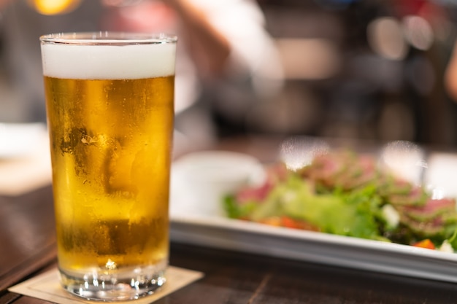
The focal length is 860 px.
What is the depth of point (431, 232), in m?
0.53
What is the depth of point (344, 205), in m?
0.57
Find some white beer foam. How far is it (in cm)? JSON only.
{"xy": [108, 60], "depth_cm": 44.3}
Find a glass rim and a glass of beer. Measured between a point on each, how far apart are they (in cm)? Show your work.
Glass rim: pixel (108, 38), depth ≈ 49.4 cm
Glass of beer: pixel (110, 159), depth ≈ 45.0 cm
Offset across the image ≈ 7.0 cm
Depth offset = 49.4 - 45.0 = 4.4 cm
Total distance = sqrt(offset across the image^2 + depth offset^2) = sqrt(7.0^2 + 4.4^2) = 8.3 cm
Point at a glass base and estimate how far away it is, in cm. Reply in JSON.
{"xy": [113, 284], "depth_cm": 45.5}
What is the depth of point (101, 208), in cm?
45.2
